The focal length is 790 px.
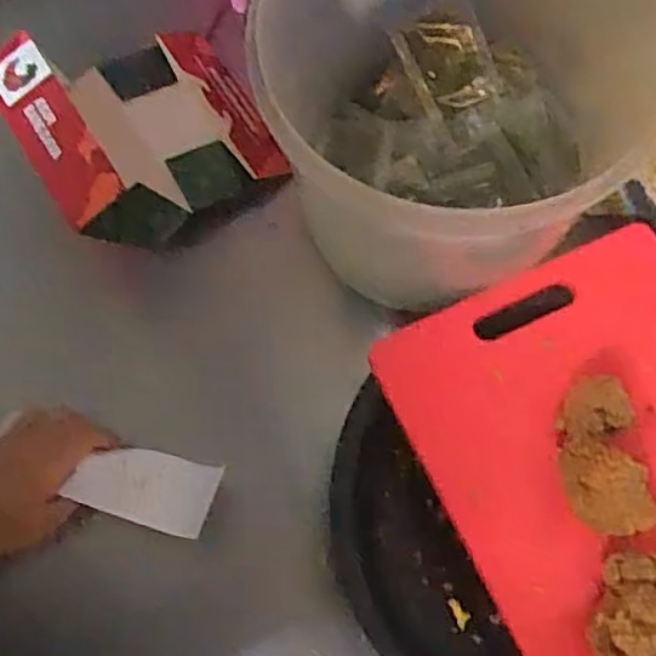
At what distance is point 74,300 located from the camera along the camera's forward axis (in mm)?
671

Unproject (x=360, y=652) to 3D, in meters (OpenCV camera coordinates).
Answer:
(0.025, 0.244, 0.598)

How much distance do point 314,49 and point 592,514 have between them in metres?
0.44

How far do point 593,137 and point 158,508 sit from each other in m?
0.45

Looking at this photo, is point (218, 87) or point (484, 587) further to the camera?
point (218, 87)

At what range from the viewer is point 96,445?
61.3 cm

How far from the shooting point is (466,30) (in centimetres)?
63.4

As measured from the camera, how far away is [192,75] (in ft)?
2.32

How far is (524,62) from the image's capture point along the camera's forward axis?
0.64 metres

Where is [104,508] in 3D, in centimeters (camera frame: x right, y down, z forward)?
(-16.8, 13.6, 59.7)

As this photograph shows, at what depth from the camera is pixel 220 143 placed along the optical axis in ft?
2.23

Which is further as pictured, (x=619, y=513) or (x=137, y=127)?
(x=137, y=127)

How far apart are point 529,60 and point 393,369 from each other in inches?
10.79

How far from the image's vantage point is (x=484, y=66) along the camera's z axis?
64.8 cm

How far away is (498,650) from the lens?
1.785 feet

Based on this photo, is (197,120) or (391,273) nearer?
(391,273)

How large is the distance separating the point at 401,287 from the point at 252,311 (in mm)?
147

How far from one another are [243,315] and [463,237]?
28.6 centimetres

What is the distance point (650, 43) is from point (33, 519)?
582mm

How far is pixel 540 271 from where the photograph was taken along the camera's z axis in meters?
0.60

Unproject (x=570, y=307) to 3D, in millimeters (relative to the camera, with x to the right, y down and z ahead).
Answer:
(182, -16, 600)

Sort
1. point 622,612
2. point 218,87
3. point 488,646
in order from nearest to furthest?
point 622,612
point 488,646
point 218,87

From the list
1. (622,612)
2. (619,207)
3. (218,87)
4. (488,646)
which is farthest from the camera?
(218,87)
